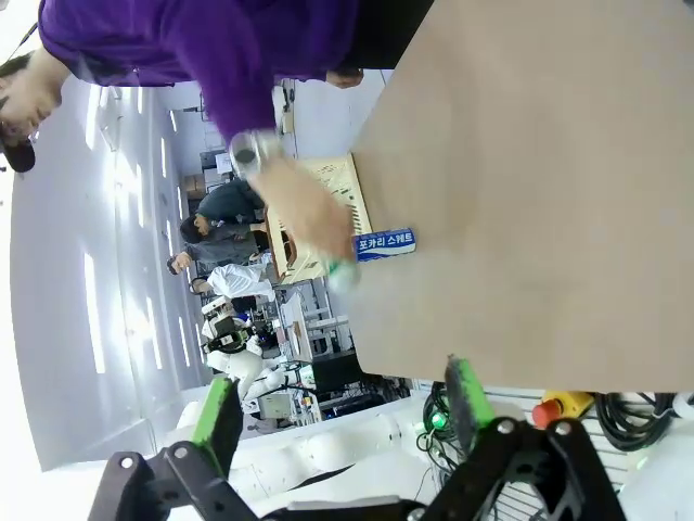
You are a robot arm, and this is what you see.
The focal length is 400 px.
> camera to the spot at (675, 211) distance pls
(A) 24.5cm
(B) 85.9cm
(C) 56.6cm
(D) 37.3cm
A
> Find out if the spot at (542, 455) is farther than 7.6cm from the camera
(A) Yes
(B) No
A
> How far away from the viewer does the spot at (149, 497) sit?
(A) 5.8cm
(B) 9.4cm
B
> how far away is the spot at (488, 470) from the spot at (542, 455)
2.2cm
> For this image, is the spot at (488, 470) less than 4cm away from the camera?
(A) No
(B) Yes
A
